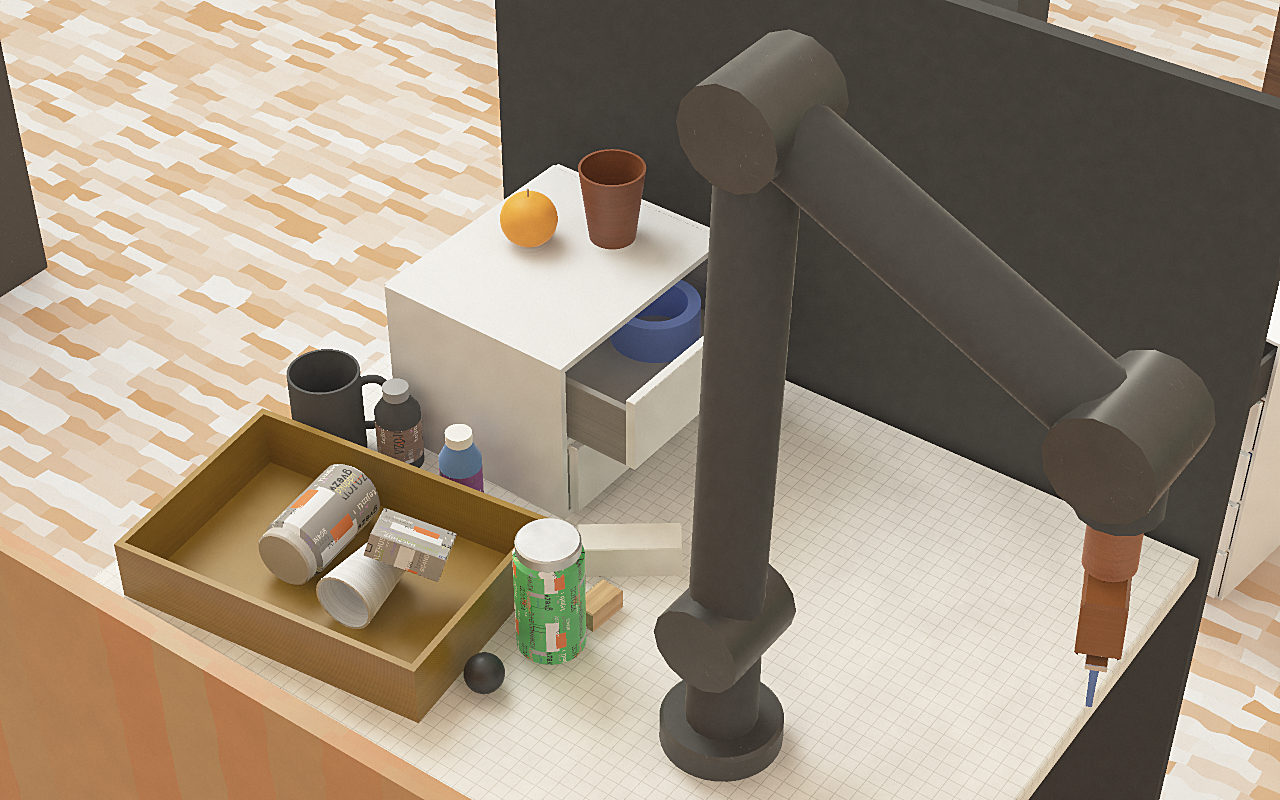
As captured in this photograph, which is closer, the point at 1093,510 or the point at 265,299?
the point at 1093,510

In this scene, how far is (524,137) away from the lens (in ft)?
8.866

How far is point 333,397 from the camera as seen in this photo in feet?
8.011

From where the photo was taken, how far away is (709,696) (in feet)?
6.909

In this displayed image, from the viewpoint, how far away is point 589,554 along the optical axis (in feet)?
7.706

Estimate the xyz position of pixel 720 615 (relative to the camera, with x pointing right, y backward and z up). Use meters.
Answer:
(0.075, -2.032, -0.201)

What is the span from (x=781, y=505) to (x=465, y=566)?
366 millimetres

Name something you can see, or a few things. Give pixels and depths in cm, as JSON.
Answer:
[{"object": "mug", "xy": [330, 394], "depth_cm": 243.8}, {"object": "block", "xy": [632, 549], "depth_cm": 234.6}]

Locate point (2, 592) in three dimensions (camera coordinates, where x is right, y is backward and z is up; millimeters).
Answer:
(-529, -1805, -160)

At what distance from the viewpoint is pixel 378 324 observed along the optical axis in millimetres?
4256

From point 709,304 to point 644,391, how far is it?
478 mm

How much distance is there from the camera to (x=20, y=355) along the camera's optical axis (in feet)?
13.707

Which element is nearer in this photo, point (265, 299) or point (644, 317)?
point (644, 317)

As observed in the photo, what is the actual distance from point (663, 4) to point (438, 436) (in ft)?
1.821

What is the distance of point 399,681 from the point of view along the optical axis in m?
2.180

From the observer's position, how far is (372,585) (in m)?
2.278

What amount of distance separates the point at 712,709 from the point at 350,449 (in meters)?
0.558

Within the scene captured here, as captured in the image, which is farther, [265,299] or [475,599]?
[265,299]
